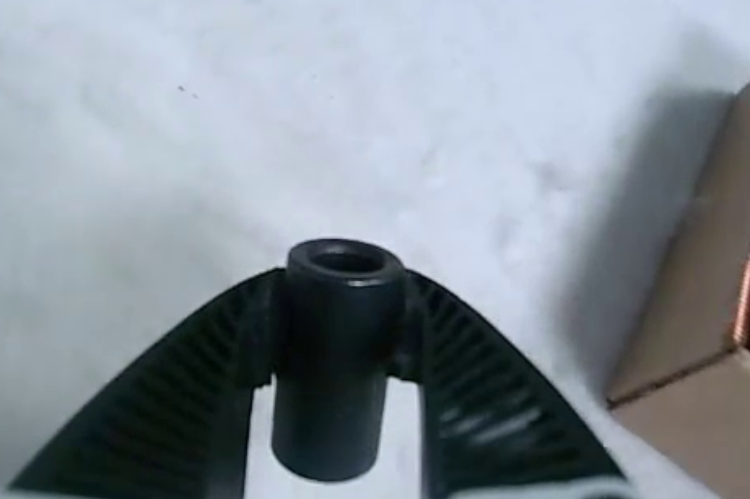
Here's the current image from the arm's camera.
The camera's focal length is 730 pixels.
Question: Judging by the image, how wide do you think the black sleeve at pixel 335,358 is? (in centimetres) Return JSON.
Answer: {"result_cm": 1.9}

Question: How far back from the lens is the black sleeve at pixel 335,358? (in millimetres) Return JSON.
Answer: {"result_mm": 120}

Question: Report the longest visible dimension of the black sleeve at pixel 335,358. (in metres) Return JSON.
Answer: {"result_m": 0.042}

